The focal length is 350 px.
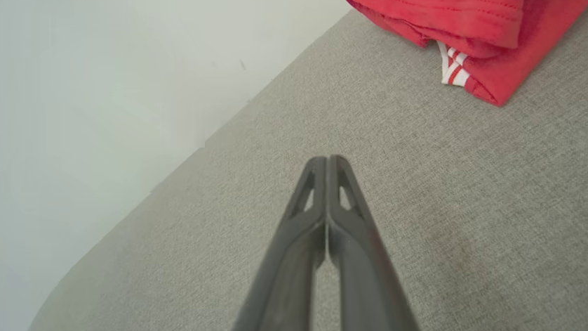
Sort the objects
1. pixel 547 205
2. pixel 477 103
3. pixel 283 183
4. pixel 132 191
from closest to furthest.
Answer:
pixel 547 205
pixel 477 103
pixel 283 183
pixel 132 191

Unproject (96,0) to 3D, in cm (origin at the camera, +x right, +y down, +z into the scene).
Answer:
(-29.5, -24.8, 54.6)

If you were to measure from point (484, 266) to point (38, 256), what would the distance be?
96.9 centimetres

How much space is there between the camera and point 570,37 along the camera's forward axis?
162mm

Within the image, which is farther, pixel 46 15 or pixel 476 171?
pixel 46 15

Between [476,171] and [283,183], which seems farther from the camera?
[283,183]

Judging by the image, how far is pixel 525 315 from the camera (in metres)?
0.120

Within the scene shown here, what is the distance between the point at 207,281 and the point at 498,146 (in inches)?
8.76

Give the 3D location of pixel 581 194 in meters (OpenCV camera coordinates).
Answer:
(0.116, 0.012, 0.125)

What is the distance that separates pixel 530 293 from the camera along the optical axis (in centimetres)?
12.3

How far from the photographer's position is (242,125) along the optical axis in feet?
1.383

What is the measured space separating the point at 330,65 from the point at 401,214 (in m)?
0.208

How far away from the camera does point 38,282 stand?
885 mm

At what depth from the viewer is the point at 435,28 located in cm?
19.5

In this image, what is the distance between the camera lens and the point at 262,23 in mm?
572

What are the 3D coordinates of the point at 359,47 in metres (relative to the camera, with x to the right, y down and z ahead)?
(0.062, -0.112, 0.320)

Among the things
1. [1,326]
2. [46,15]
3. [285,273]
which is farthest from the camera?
[1,326]

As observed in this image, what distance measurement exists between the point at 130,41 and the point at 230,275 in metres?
0.480

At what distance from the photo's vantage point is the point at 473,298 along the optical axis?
0.447ft

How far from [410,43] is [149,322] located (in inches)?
12.11

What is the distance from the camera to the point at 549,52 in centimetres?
16.6

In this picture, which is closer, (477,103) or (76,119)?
(477,103)

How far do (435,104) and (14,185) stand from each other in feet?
2.697
